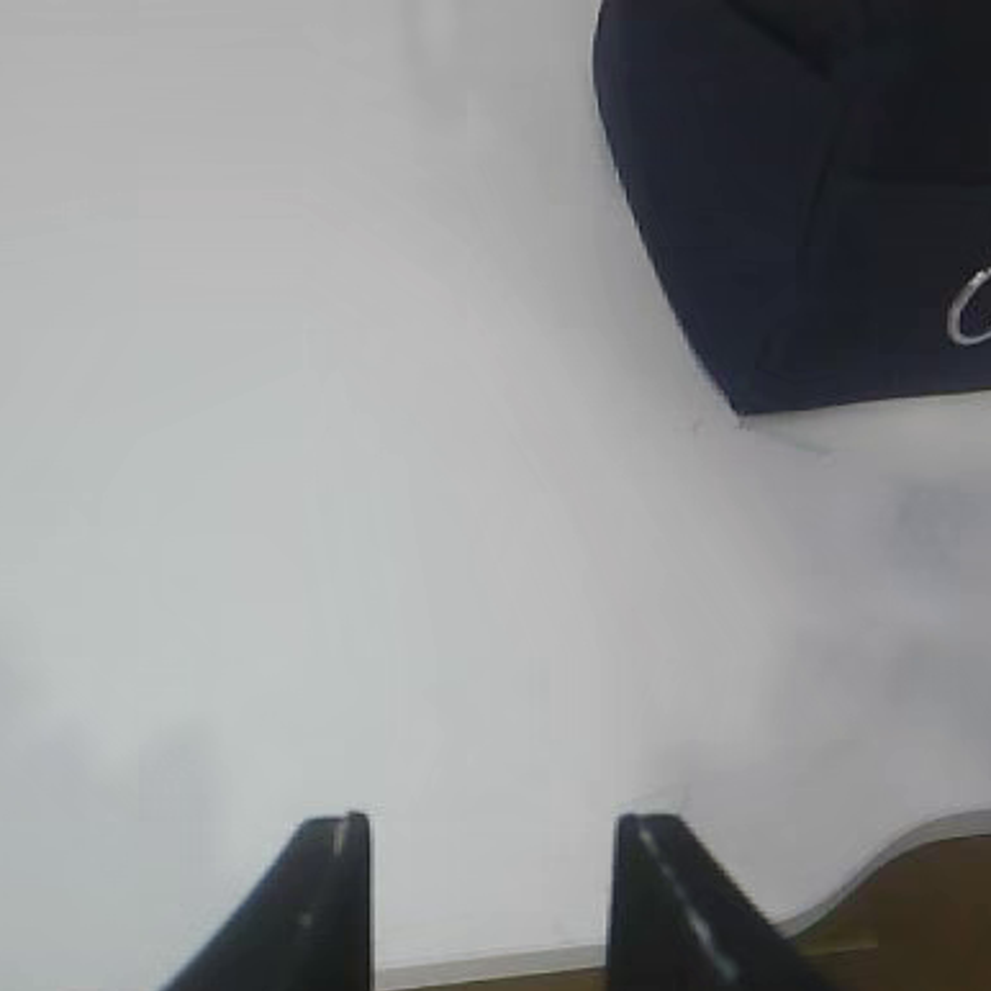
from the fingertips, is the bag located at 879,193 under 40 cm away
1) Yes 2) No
1
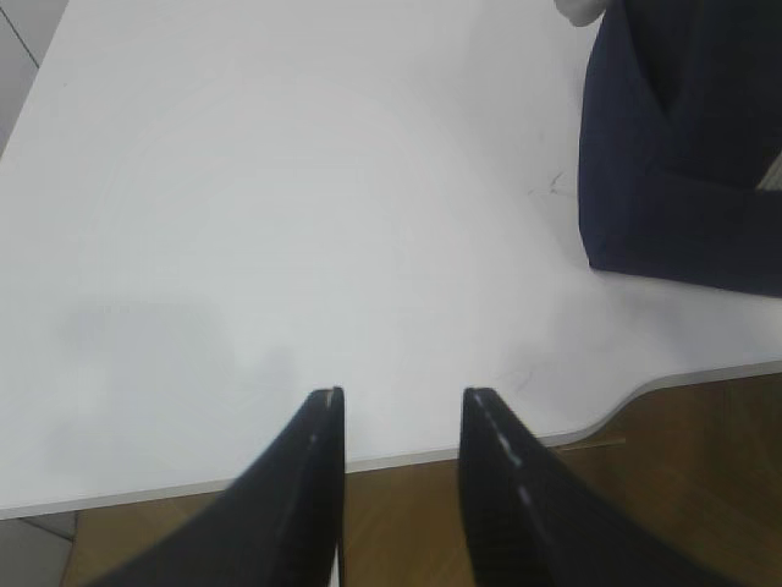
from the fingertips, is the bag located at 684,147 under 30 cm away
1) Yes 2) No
1
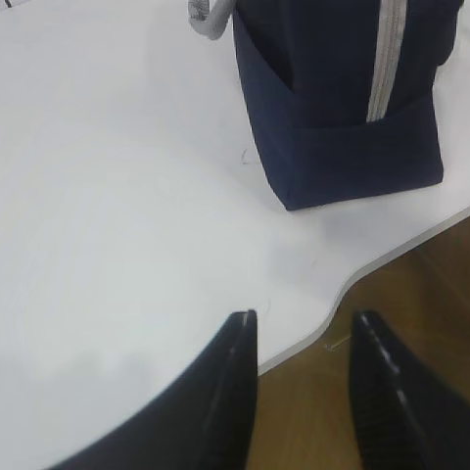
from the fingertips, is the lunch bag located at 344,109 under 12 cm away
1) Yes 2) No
2
